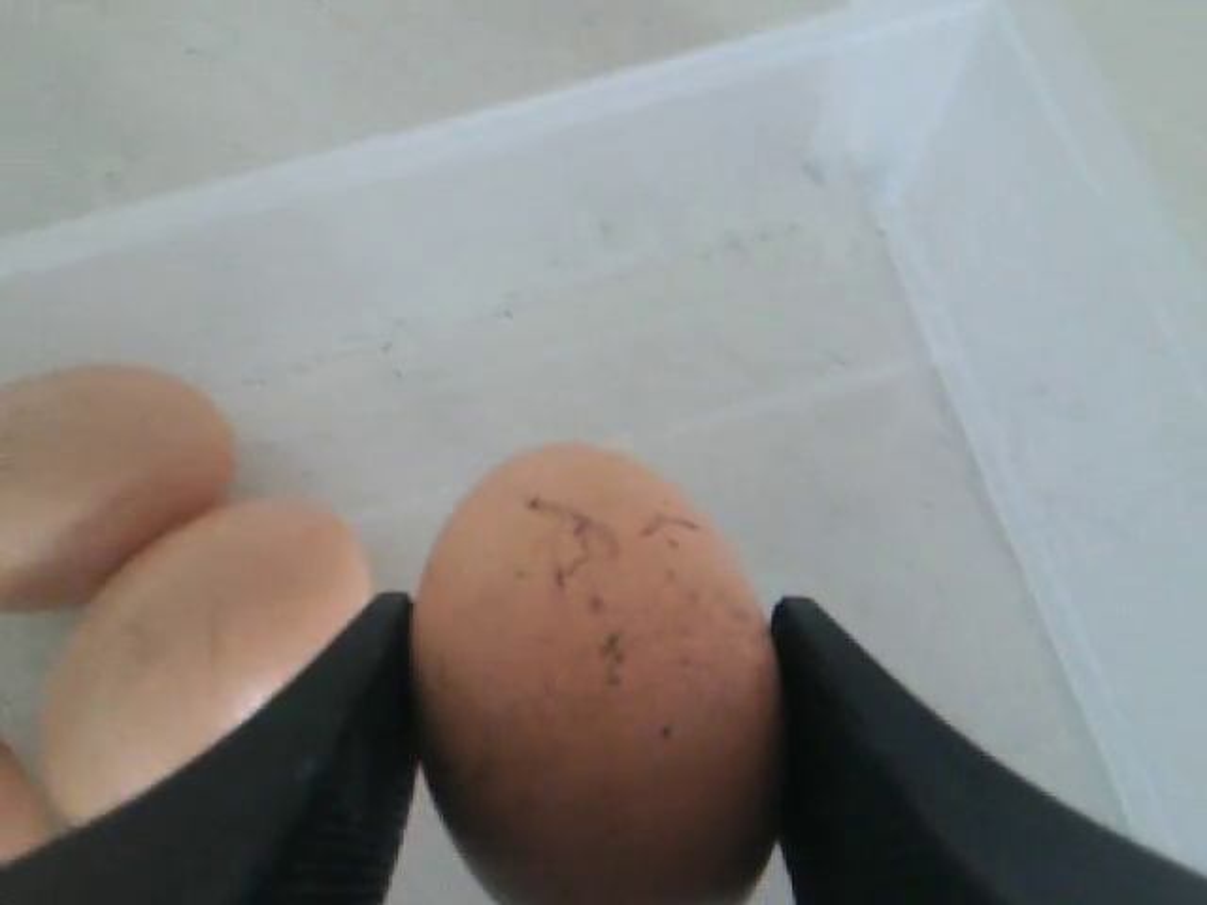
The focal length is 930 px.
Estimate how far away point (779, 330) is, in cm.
19.8
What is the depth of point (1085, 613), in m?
0.175
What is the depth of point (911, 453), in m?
0.188
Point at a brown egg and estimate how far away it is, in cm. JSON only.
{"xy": [596, 679], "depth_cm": 8.9}
